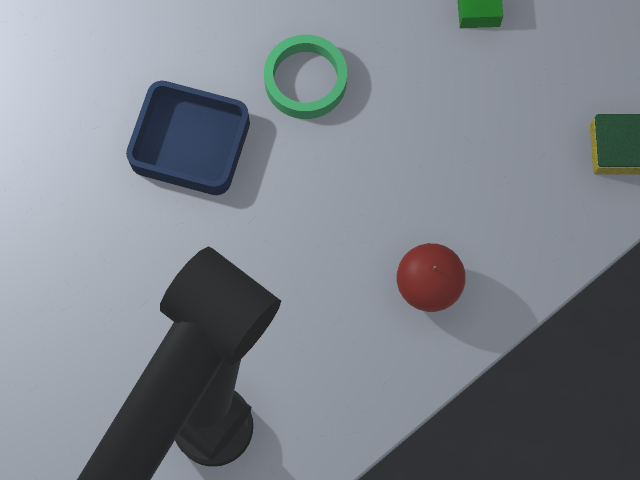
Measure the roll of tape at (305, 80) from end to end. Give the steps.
Actual size ~ 10.1 cm
Endpoints: (305, 35), (305, 118)
Size in the image = 118 - 35 = 83 px
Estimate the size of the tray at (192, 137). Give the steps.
Actual size ~ 12.6 cm
Endpoints: (136, 123), (241, 151)
Size in the image = sqrt((241 - 136)**2 + (151 - 123)**2) = 109 px
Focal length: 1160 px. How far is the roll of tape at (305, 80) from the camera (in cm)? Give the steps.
Distance from the camera = focal length * actual size / size in the image = 1160 * 10.1 / 83 = 141.2 cm
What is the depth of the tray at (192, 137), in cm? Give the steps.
Distance from the camera = focal length * actual size / size in the image = 1160 * 12.6 / 109 = 134.1 cm
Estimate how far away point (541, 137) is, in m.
1.357
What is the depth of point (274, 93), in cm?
134.7
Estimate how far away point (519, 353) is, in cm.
189.3
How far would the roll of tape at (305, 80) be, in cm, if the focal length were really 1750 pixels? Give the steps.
Distance from the camera = focal length * actual size / size in the image = 1750 * 10.1 / 83 = 213.0 cm
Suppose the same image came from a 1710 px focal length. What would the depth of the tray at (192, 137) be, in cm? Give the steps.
Distance from the camera = focal length * actual size / size in the image = 1710 * 12.6 / 109 = 197.7 cm
